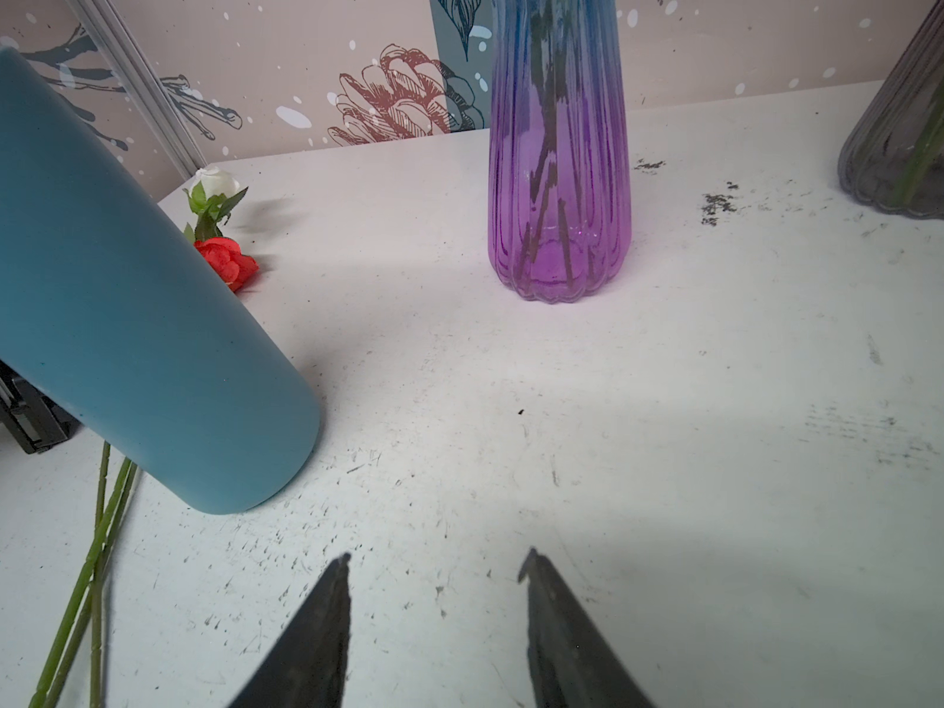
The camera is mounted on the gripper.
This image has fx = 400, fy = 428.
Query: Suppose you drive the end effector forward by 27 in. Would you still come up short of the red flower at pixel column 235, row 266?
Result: No
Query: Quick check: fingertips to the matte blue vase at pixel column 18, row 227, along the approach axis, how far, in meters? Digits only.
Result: 0.08
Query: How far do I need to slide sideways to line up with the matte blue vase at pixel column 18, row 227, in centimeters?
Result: left 14
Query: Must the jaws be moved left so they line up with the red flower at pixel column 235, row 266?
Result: Yes
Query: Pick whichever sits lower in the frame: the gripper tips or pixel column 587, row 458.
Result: The gripper tips
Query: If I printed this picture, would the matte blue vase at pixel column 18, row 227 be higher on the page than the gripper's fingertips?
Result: Yes
